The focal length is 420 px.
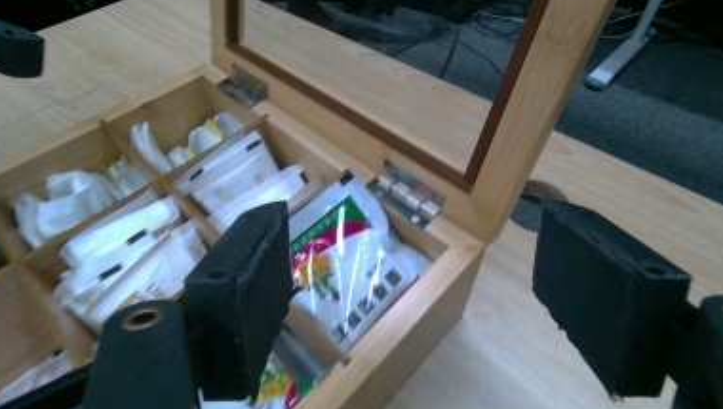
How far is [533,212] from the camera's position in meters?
0.291

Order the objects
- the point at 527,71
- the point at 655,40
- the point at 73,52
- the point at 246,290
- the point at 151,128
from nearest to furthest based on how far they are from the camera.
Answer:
the point at 246,290, the point at 527,71, the point at 151,128, the point at 73,52, the point at 655,40

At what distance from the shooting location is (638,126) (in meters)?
1.309

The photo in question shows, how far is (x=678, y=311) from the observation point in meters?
0.067

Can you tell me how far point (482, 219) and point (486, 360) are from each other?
3.55 inches

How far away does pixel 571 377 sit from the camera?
21.8 centimetres

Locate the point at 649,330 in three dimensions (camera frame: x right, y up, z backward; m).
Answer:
(0.049, -0.021, -0.069)

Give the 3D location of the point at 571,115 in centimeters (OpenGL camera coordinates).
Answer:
(70.9, 30.2, -135.7)

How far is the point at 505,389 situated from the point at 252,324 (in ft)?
0.622

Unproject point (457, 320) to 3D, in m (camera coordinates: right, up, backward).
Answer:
(0.056, -0.067, -0.239)

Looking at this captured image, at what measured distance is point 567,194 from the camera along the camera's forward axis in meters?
0.297

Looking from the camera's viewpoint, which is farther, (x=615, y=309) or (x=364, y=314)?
(x=364, y=314)

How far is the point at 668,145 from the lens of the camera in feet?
4.099

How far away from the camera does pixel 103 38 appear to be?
46.4 centimetres

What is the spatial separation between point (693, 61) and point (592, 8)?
6.259 feet

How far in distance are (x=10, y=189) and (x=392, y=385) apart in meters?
0.232

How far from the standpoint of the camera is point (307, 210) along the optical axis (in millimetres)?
204

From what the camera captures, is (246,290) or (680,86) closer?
(246,290)

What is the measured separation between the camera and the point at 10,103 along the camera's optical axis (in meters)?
0.393

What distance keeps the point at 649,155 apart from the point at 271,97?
4.442 feet

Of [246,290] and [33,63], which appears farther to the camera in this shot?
[33,63]

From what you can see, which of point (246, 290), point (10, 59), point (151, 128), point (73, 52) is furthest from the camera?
point (73, 52)

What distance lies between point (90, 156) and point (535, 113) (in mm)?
251
